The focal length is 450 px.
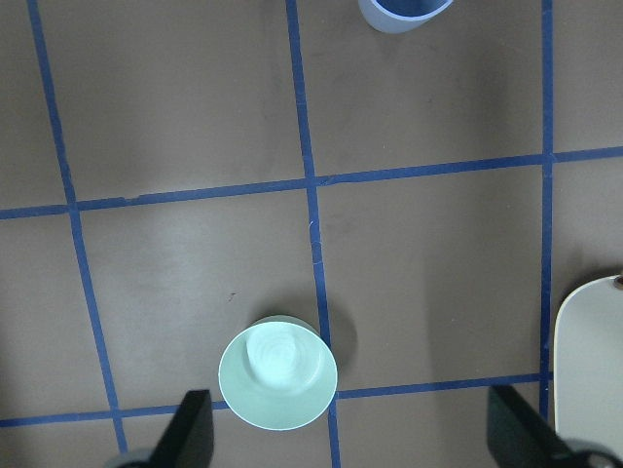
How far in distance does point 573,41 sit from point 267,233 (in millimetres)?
346

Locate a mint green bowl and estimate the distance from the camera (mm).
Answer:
[277, 372], 498 mm

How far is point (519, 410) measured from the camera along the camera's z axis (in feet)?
0.413

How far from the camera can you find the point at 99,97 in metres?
0.438

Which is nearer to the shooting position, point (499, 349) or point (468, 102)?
point (468, 102)

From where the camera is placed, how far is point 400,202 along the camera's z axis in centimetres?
45.7

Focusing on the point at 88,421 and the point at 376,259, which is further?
the point at 88,421

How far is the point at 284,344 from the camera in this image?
0.490 meters

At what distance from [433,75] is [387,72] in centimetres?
4.4

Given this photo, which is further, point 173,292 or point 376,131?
point 173,292

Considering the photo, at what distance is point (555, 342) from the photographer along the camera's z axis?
48.0 cm

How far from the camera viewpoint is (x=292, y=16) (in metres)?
0.421

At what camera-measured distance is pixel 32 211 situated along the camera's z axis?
463mm

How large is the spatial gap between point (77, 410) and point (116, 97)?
35.0 cm

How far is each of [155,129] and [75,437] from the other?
0.365 metres

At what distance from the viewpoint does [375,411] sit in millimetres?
509

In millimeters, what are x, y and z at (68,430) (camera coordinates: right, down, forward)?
(-281, 225, 518)

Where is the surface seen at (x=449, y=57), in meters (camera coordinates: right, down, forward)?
(0.128, -0.167, 0.427)
